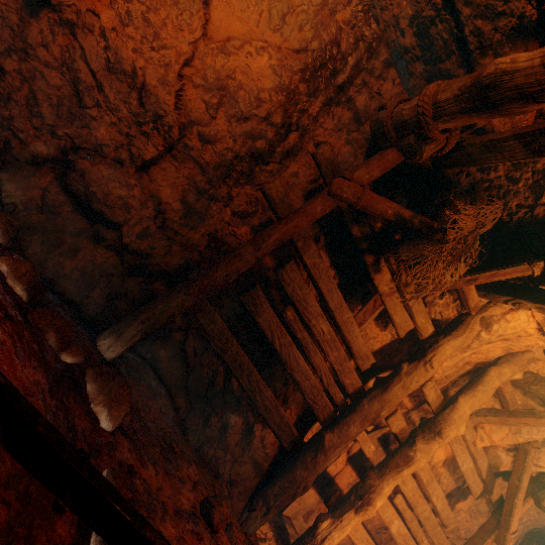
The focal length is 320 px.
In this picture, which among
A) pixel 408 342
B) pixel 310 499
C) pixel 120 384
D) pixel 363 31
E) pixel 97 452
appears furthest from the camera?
pixel 310 499

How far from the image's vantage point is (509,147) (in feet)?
10.3

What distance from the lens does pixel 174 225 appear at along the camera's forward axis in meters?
3.47

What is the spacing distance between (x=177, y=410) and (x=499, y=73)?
4.46 meters

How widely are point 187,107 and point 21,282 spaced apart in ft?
7.38

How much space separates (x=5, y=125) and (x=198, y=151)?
178 centimetres

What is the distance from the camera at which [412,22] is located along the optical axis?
356 centimetres

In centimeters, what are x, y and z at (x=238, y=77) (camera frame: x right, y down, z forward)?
(-37, -210, 340)

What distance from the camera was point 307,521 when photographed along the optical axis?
548 centimetres

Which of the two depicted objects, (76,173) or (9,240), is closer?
(9,240)

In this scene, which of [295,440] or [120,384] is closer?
[120,384]

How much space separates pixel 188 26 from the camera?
321 centimetres

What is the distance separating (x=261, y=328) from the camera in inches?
143

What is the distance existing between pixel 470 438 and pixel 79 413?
227 inches

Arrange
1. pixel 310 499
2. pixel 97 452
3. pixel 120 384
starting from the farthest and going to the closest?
1. pixel 310 499
2. pixel 120 384
3. pixel 97 452

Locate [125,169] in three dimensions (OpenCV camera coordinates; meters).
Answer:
(-1.53, -1.08, 3.28)

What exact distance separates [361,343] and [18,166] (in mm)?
4195

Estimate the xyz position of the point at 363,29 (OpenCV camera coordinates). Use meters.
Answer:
(1.10, -2.94, 3.88)

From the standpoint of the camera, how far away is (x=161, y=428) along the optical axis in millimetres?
3084

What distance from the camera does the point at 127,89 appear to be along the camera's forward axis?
3.11m

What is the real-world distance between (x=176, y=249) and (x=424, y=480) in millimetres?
5072

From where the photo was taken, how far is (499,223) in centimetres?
407

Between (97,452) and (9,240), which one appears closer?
(97,452)
